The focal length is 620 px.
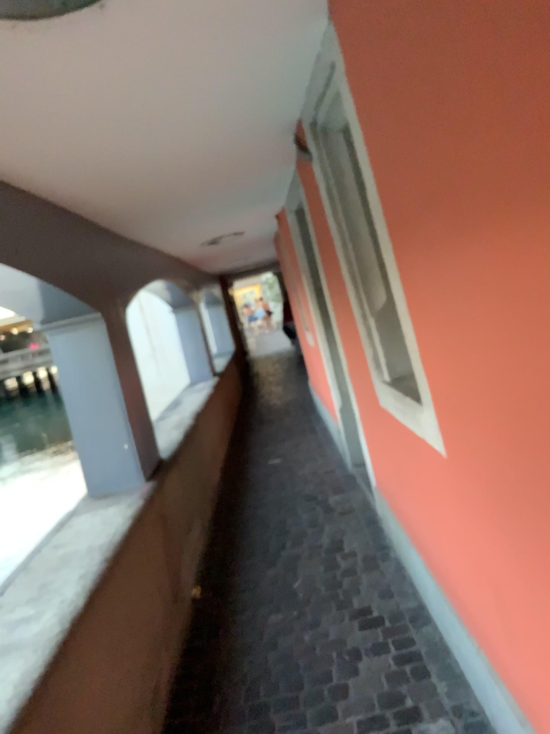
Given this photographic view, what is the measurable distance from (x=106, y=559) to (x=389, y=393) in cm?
116

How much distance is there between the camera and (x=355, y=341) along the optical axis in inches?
103

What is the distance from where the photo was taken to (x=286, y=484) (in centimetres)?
449

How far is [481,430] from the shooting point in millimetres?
1216

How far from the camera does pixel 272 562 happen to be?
3307 millimetres

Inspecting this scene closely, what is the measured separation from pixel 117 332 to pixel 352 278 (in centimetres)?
129

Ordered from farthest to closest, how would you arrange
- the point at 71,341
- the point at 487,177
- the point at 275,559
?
1. the point at 275,559
2. the point at 71,341
3. the point at 487,177

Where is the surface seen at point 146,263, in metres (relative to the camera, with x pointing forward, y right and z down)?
(4.38, -0.90, -0.67)

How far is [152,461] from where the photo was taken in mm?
3367

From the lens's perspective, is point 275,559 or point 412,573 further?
point 275,559

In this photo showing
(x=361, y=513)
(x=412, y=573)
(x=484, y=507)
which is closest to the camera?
(x=484, y=507)

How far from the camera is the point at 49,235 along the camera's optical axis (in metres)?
2.42

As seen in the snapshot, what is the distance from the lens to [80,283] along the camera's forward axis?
8.77ft

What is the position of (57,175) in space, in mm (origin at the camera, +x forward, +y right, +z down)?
(2230, -775, -659)

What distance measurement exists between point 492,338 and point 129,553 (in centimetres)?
183

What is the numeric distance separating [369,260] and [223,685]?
1673 mm

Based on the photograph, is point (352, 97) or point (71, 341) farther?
point (71, 341)

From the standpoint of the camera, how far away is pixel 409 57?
103 cm

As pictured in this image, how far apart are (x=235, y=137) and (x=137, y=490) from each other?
167 cm

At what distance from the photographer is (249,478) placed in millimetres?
4754

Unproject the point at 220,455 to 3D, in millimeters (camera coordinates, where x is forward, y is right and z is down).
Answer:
(4957, -422, 771)

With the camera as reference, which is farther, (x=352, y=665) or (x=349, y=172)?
(x=352, y=665)

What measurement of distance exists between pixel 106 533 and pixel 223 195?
6.17 ft
